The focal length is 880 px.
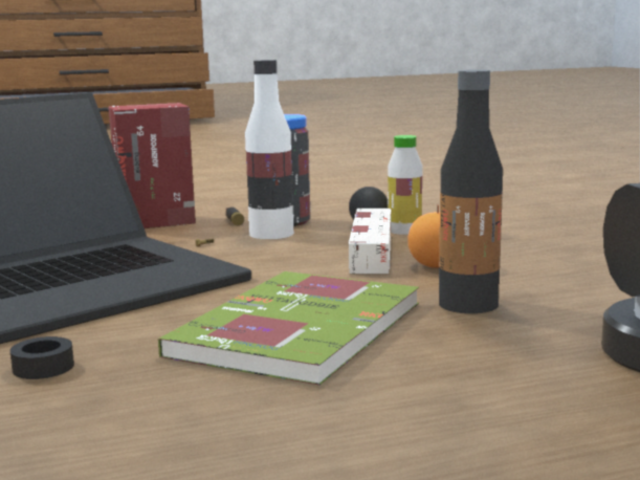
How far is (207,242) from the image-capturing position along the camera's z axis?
1153 mm

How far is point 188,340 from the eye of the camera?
2.484 ft

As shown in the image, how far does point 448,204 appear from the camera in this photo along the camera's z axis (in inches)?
33.44

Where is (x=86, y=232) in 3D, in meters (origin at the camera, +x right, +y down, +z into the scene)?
(-0.293, -0.010, 1.114)

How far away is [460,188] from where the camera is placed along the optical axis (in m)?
0.837

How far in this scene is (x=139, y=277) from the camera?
972 mm

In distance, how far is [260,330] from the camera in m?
0.776

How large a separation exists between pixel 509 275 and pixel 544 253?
11.1cm

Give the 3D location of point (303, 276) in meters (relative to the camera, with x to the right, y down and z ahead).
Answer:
(-0.018, 0.039, 0.941)

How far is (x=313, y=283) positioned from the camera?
35.97 inches

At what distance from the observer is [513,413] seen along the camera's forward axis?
642 mm

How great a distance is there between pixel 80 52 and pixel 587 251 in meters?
1.908

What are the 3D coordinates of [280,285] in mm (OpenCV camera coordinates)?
(-41, 47, 909)

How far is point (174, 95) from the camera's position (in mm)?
2507
